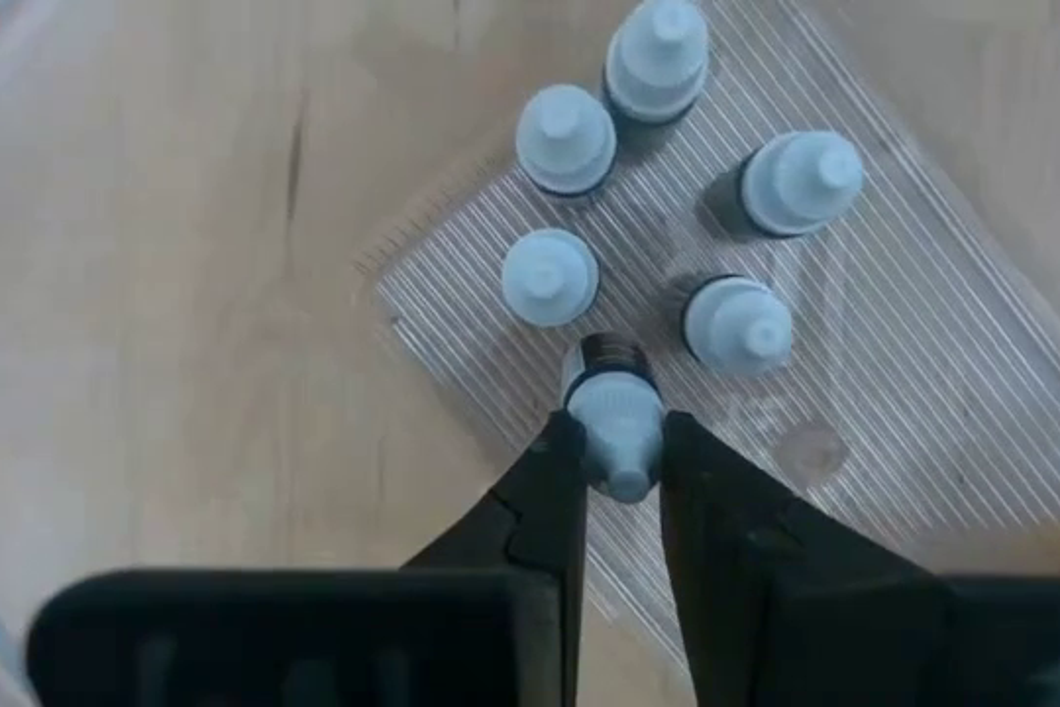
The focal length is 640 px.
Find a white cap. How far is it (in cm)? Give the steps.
Location: (548, 264)
Edge pixels: (549, 228), (549, 325)
Span in pixels = 325 - 228 = 97 px
Real span ≈ 1.7 cm
Distance = focal length × real span / span in pixels = 640 × 1.7 / 97 = 11.2 cm
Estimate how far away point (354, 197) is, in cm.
14.3
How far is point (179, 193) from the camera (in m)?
0.145
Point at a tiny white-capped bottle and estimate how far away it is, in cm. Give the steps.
Location: (733, 317)
Edge pixels: (736, 275), (736, 374)
Span in pixels = 374 - 275 = 99 px
Real span ≈ 1.7 cm
Distance = focal length × real span / span in pixels = 640 × 1.7 / 99 = 11.0 cm
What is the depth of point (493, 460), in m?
0.149
